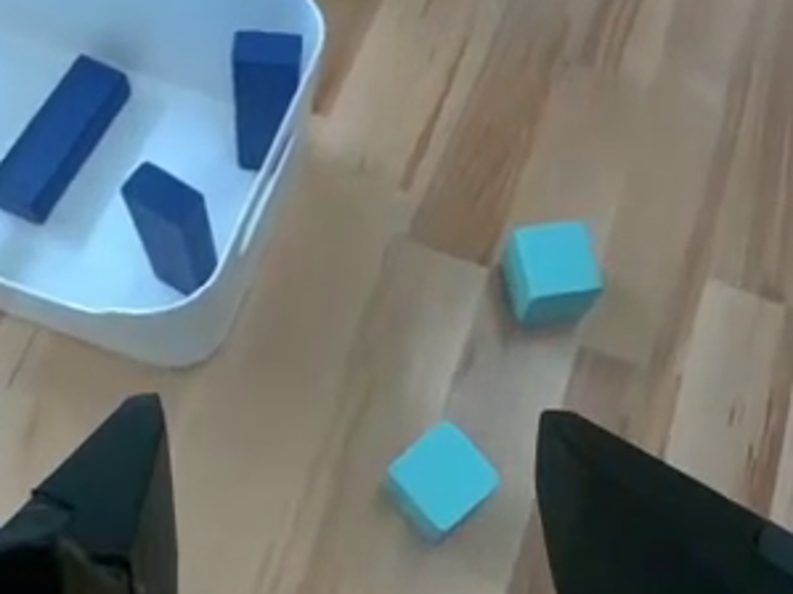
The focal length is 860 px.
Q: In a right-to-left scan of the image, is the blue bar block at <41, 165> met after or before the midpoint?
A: after
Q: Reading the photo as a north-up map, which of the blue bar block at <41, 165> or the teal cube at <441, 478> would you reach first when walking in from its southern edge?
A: the teal cube
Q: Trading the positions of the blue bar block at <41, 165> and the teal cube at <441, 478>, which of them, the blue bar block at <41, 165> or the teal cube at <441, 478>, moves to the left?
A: the teal cube
